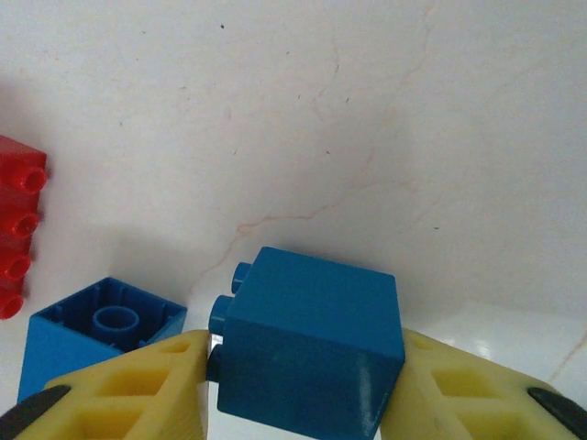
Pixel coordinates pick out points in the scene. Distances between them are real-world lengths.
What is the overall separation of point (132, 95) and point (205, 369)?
0.084 meters

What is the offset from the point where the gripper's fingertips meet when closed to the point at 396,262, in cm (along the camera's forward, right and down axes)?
(1.2, 3.0, -2.1)

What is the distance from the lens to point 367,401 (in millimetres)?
78

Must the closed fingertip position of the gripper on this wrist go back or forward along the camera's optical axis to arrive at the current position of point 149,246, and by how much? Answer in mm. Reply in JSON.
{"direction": "forward", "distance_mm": 26}

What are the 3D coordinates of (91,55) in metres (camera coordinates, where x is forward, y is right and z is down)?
(0.112, -0.063, -0.052)

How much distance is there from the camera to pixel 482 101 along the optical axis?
9.4 centimetres

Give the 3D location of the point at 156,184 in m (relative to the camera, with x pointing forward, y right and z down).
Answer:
(0.116, -0.044, -0.011)

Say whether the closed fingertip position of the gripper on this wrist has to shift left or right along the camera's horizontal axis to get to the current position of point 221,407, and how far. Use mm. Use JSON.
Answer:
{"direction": "left", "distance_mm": 18}

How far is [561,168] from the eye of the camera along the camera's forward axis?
9.4 centimetres

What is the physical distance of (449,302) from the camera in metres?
0.105

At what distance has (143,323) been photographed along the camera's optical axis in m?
0.119

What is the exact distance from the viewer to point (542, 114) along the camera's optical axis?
92 mm

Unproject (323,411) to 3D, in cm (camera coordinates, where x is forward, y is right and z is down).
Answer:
(8.1, 0.7, 4.3)

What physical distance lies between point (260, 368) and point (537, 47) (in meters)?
0.104

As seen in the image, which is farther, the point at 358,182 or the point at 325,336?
the point at 358,182

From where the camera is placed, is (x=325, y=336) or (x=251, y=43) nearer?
(x=325, y=336)

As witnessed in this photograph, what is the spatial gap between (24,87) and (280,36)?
88 millimetres

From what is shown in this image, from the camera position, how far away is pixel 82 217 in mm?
123

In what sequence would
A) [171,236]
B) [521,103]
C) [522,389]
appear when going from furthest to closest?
[171,236] > [521,103] > [522,389]

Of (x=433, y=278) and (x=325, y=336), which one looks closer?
(x=325, y=336)

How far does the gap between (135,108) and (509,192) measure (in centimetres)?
11.3

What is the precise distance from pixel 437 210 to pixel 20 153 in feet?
0.424

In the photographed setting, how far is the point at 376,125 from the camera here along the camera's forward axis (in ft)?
0.329

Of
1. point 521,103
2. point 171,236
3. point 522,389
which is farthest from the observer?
point 171,236

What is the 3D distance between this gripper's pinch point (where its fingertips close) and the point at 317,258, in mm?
28

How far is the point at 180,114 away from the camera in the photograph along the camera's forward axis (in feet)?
0.361

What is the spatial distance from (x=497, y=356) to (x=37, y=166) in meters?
0.158
